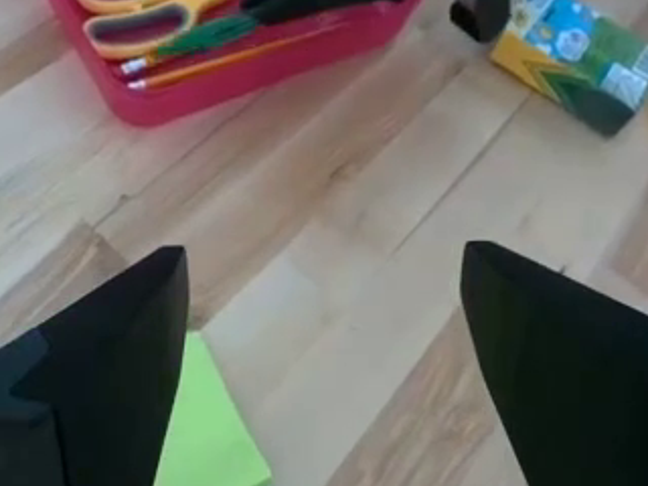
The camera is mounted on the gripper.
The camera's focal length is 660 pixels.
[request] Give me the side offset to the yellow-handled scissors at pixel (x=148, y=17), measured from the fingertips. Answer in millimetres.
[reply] 81 millimetres left
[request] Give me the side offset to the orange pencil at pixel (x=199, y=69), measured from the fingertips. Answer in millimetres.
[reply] 46 millimetres left
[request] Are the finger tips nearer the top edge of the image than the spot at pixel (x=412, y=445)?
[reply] yes
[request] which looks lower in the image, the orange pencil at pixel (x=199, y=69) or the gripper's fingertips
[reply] the gripper's fingertips
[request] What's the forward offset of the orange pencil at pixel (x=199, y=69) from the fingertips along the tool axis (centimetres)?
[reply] 27.1 centimetres
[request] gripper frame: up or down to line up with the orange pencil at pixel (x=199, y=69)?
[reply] down
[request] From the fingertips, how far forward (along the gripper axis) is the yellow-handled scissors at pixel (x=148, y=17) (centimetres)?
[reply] 31.1 centimetres
